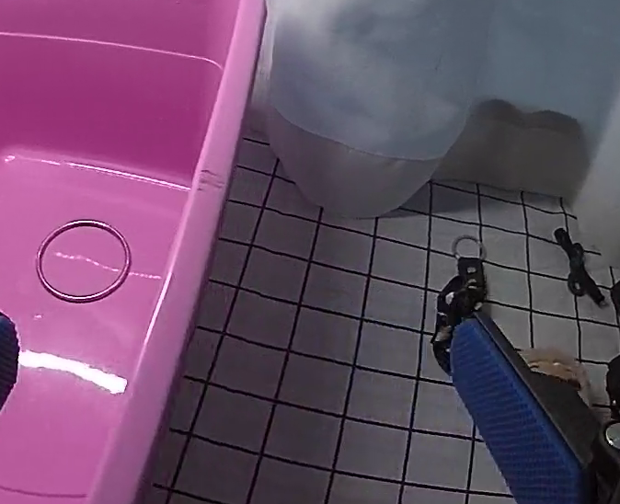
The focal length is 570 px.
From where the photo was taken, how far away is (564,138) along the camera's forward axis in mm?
477

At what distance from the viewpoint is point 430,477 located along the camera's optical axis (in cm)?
35.4

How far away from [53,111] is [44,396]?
0.748 feet

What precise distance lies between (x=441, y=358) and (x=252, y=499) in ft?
0.548

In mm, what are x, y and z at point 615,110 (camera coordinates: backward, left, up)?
(-400, -252, 103)

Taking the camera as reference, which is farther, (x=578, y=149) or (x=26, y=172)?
(x=578, y=149)

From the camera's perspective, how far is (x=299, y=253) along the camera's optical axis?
0.440m

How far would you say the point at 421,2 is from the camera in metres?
0.317

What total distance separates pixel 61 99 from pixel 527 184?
0.428 m

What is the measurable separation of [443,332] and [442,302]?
0.088 ft

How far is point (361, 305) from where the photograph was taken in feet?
1.389

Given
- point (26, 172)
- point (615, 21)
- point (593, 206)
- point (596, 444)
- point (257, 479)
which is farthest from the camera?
point (593, 206)

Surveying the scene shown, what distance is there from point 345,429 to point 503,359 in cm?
28.4

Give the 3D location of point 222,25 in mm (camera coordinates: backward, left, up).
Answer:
(-337, 55, 145)

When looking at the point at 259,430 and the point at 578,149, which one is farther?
the point at 578,149

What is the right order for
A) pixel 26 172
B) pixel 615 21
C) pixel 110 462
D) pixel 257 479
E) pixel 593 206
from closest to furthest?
1. pixel 110 462
2. pixel 257 479
3. pixel 615 21
4. pixel 26 172
5. pixel 593 206

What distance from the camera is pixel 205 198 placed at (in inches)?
8.59

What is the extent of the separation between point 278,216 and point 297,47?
14.0 centimetres

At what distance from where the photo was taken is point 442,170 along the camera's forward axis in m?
0.506

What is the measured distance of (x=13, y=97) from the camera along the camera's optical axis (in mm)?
398

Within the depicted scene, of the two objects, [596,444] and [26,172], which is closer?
[596,444]

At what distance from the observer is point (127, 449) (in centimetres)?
15.8

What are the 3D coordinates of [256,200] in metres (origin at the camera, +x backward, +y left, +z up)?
(-0.461, 0.044, 0.043)
